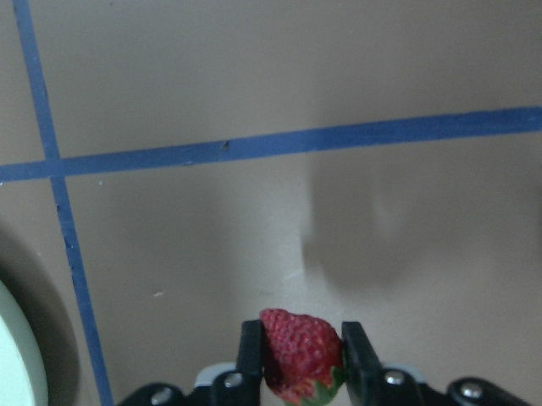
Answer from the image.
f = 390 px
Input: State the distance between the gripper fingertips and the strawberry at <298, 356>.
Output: Around 2.6 centimeters.
